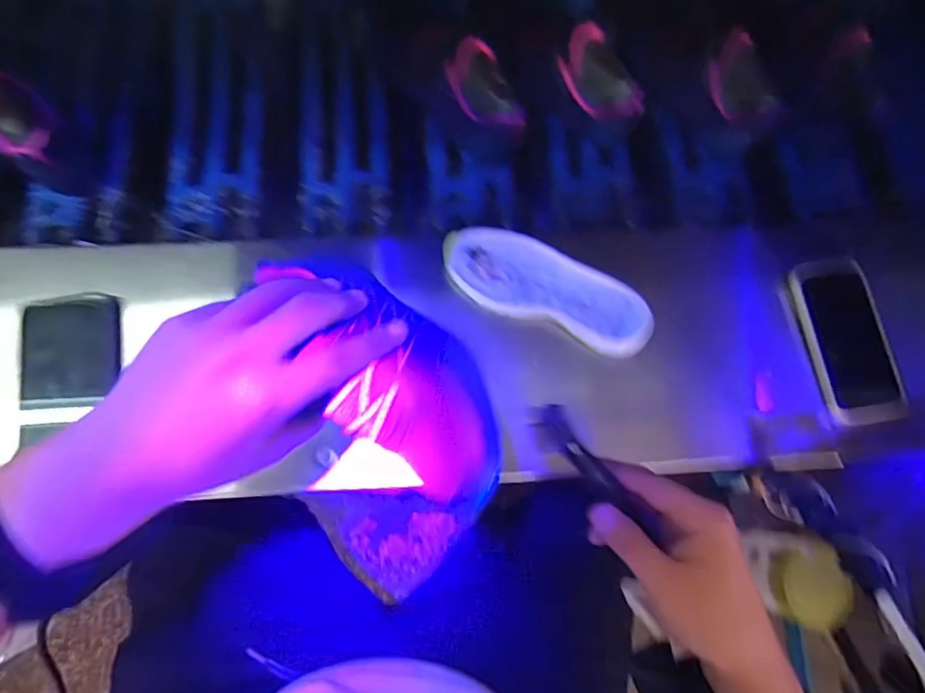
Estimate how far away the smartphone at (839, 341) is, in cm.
50.3
